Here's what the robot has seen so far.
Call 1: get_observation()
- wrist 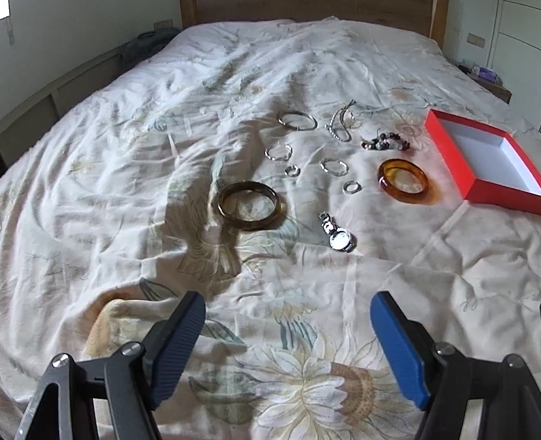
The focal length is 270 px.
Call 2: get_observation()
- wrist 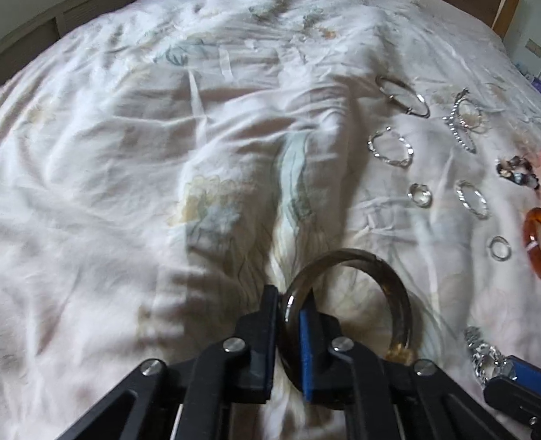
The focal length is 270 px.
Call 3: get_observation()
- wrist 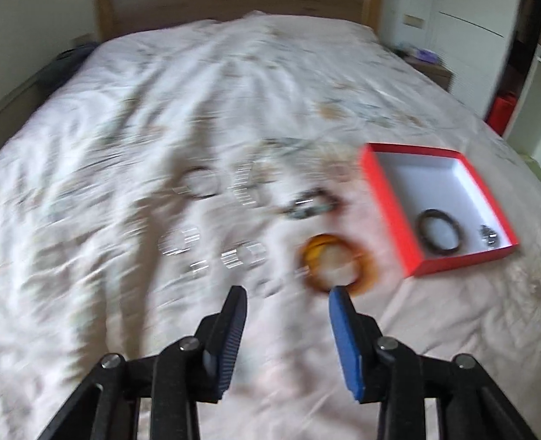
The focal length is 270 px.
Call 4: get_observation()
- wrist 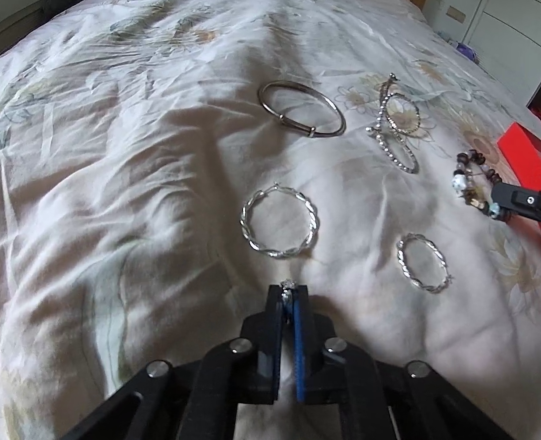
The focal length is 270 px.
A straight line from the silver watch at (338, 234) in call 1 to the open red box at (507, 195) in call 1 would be 0.26 m long.
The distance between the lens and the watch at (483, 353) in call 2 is 0.11 m.
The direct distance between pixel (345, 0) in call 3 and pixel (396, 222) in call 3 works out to 1.75 m.
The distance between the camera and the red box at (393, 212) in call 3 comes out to 0.29 m.
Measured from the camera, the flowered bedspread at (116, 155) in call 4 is 0.12 m away.
